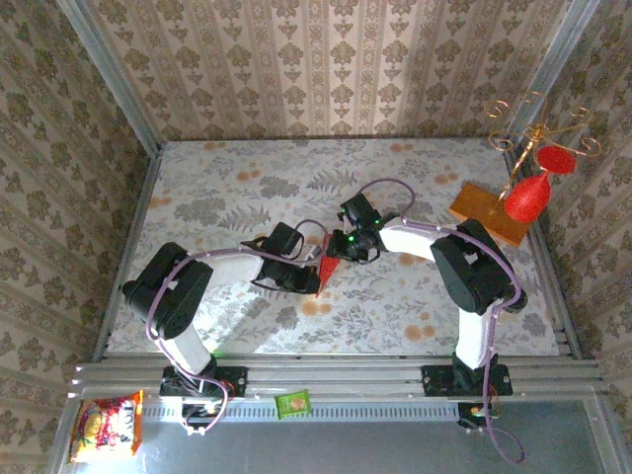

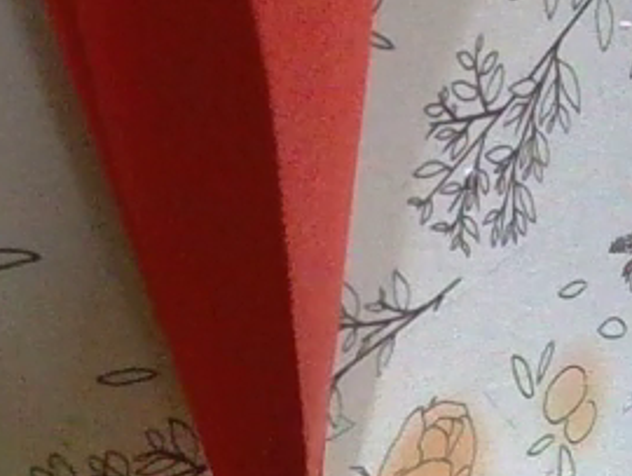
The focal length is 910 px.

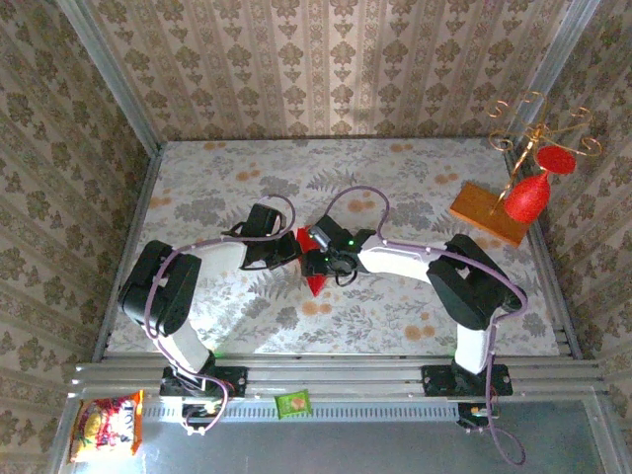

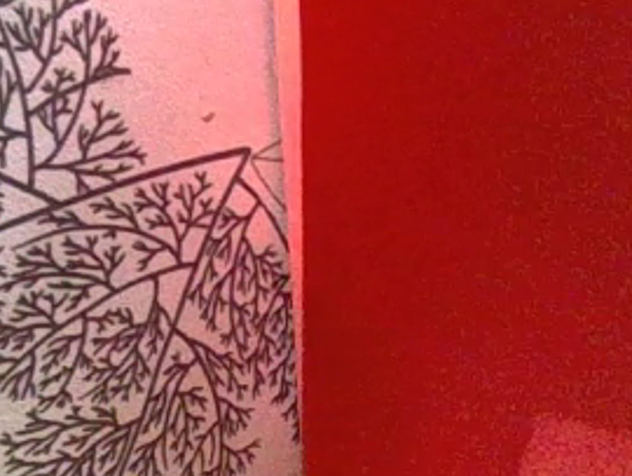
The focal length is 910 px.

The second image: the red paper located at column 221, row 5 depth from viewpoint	7 centimeters
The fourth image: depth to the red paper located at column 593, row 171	13 centimeters
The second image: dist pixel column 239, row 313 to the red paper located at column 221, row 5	3 centimeters
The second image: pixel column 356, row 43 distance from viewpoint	9 centimeters
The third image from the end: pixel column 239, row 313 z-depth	8 centimeters
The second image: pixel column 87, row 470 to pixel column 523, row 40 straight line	7 centimeters
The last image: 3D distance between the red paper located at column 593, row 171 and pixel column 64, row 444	8 centimeters
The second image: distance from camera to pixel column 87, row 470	8 centimeters
